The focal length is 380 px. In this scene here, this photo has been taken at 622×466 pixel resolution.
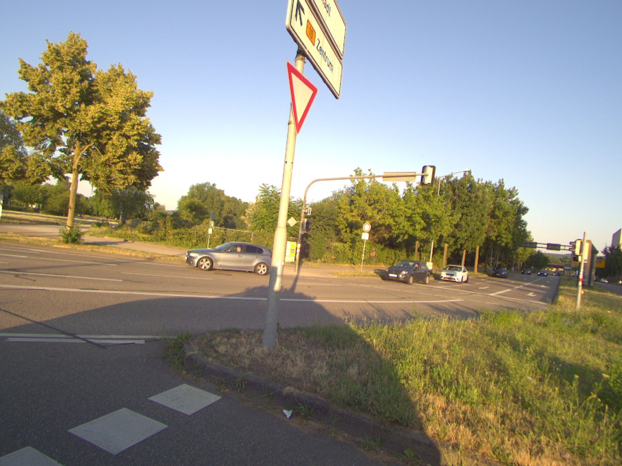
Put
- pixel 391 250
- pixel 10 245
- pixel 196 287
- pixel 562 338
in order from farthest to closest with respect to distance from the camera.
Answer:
pixel 391 250, pixel 10 245, pixel 196 287, pixel 562 338

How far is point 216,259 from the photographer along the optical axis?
55.6ft

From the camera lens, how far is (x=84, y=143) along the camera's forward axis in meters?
21.4

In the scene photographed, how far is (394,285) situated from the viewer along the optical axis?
22.3 metres

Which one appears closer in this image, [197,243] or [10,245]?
[10,245]

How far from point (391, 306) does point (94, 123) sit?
15.3 meters

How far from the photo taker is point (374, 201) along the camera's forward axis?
112ft

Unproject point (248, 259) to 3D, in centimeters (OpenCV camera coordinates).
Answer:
(-289, 118, 1744)

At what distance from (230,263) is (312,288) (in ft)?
13.9

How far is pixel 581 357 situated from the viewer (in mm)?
6402

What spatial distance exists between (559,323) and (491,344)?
4.03 metres

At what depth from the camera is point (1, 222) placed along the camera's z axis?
28118 millimetres

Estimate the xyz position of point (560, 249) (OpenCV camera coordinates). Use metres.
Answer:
(47.62, 3.14, 75.79)

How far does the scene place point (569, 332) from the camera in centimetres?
942

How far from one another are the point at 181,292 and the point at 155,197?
1746 inches

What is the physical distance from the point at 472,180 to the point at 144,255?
34.5 m

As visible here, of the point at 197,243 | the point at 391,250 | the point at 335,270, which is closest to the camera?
the point at 335,270

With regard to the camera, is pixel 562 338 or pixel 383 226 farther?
pixel 383 226

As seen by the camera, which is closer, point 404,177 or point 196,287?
point 196,287

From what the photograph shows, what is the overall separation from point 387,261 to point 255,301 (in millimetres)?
34008

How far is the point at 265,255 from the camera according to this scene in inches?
706

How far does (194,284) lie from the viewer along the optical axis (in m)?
11.6

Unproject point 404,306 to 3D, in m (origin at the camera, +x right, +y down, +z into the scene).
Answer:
(3.00, 2.30, 12.42)
